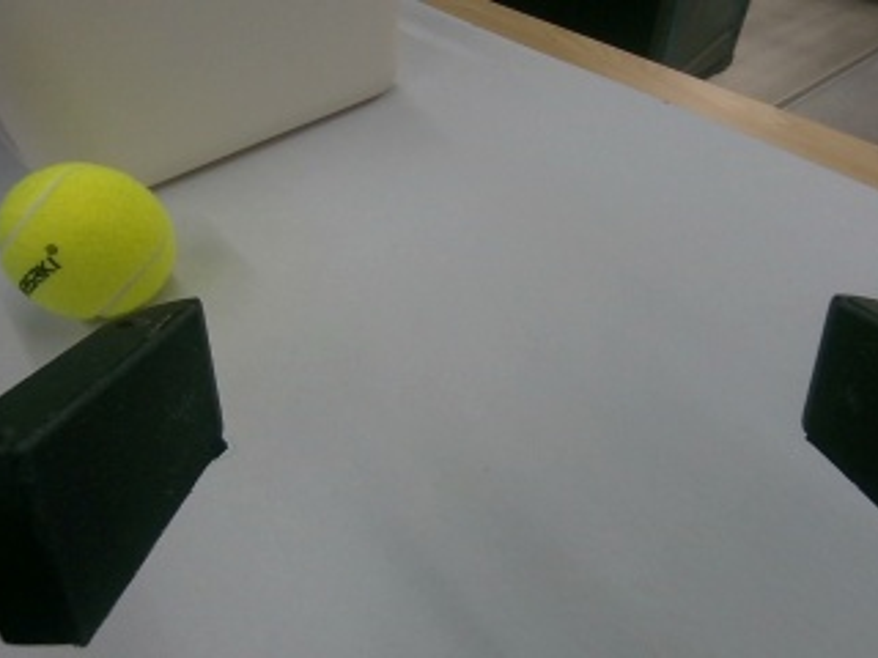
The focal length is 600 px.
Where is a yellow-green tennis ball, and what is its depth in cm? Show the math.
Position in the image: (83, 228)
Endpoints: (85, 165), (85, 316)
Span in pixels = 316 - 165 = 151 px
Physical span ≈ 6.2 cm
Distance = focal length × physical span / span in pixels = 600 × 6.2 / 151 = 24.6 cm
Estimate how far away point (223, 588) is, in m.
0.192
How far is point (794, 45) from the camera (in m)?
2.250
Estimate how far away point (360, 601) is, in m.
0.190
